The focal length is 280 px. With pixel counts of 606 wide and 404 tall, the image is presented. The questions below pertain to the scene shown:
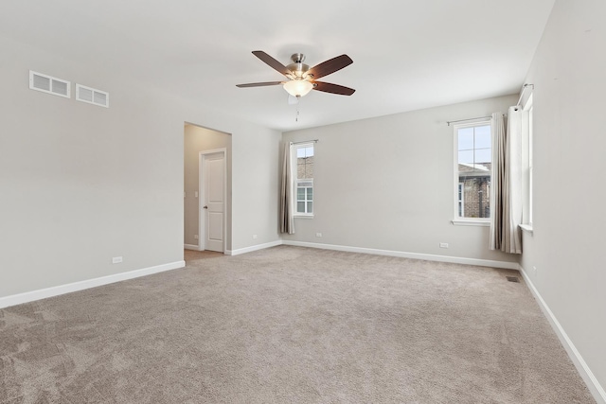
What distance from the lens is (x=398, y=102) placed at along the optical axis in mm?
4898

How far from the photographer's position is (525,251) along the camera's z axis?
13.1 ft

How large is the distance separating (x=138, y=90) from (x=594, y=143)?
195 inches

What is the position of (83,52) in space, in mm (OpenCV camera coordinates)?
(-2536, -1731, 3262)

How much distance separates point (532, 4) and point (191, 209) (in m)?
6.45

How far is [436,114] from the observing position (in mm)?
5129

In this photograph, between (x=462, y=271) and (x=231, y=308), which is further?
(x=462, y=271)

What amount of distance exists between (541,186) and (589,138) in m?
1.43

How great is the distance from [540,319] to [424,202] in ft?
9.24

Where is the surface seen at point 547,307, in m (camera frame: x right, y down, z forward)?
(2.31, 0.99, 2.66)

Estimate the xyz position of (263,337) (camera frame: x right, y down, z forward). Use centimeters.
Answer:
(-32, 111, 230)

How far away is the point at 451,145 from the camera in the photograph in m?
5.01

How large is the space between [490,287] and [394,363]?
246 centimetres

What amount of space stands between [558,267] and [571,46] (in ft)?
5.62

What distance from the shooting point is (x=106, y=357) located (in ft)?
6.55

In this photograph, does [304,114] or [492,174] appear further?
[304,114]

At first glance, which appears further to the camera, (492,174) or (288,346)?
(492,174)

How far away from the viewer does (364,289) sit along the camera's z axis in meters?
3.55

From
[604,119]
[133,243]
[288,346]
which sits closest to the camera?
[604,119]

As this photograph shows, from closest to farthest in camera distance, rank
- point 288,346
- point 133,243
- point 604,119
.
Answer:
1. point 604,119
2. point 288,346
3. point 133,243

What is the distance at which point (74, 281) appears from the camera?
3.47 meters

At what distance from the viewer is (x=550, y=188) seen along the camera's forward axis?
8.41 ft

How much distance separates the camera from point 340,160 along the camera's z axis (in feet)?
20.4
